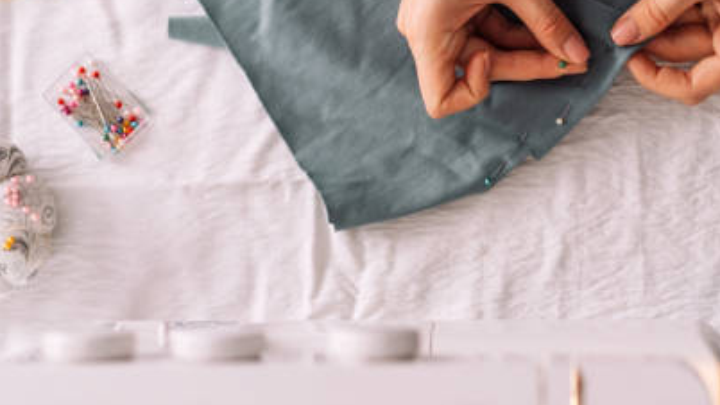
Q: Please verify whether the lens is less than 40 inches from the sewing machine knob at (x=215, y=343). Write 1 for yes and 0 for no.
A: 1
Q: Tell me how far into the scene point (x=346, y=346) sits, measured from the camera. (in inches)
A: The camera is 23.0 inches from point (x=346, y=346).
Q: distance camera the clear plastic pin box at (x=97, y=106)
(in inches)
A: Around 31.7 inches.
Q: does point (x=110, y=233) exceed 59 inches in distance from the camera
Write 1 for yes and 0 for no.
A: 0
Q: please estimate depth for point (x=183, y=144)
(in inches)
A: Around 31.8 inches.
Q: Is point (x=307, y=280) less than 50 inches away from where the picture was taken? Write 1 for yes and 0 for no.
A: 1
